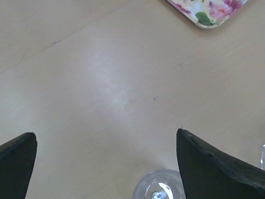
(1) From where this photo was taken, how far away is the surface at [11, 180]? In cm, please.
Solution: 10.8 cm
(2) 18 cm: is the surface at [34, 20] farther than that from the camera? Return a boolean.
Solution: True
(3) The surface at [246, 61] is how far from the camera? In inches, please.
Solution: 13.8 in
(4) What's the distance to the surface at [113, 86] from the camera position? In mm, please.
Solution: 341 mm
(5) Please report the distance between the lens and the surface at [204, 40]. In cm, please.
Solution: 35.7 cm
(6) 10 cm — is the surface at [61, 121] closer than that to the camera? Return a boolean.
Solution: False
